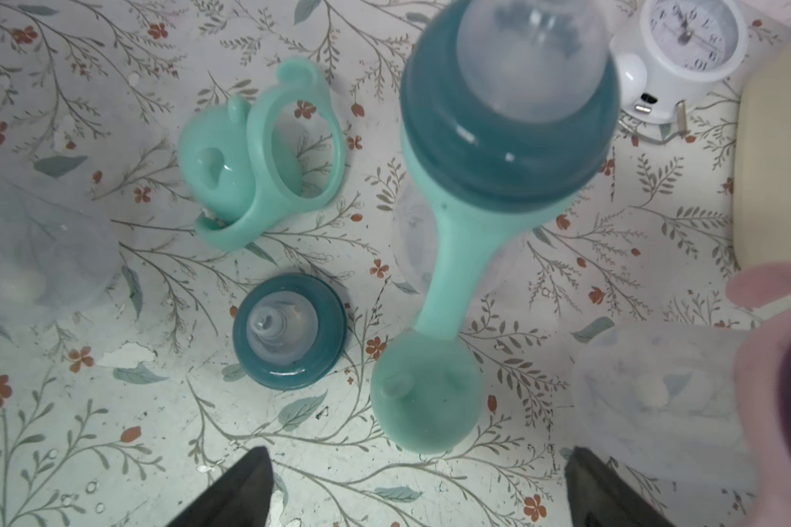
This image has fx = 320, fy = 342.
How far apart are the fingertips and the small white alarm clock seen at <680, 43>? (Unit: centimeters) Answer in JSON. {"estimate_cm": 33.0}
